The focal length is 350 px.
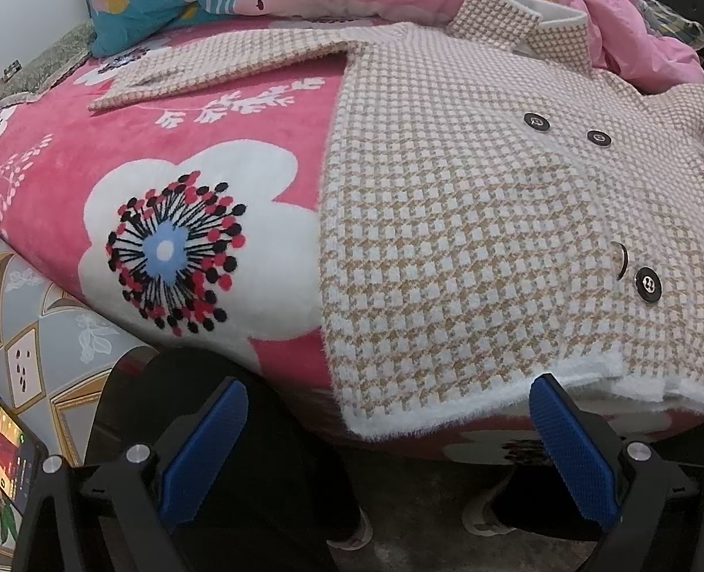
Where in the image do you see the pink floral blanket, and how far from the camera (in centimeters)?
(203, 159), 27.3 centimeters

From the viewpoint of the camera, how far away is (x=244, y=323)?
0.24 m

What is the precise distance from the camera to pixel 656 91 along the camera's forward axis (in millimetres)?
397

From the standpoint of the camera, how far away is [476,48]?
0.42 metres

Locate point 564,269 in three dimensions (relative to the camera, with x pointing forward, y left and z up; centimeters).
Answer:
(19.7, -13.5, 1.1)

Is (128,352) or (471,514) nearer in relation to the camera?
(128,352)

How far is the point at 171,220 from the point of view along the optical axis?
24.0 cm

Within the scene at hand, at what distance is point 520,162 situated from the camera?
236 millimetres

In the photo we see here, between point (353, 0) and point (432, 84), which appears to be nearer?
point (432, 84)

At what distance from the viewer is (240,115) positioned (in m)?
0.31

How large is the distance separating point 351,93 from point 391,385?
26.5cm

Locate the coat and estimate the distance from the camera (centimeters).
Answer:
(502,239), 20.7 centimeters

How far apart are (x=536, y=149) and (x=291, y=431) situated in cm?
29.4

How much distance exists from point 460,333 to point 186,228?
203 millimetres

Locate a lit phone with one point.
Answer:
(5, 452)

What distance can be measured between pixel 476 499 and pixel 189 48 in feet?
2.95

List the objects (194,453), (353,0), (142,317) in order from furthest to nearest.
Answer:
(353,0) > (142,317) > (194,453)

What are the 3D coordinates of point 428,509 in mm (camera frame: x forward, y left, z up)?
(554, -133, -420)

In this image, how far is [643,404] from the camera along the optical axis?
0.607 ft

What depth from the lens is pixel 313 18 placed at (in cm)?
52.2
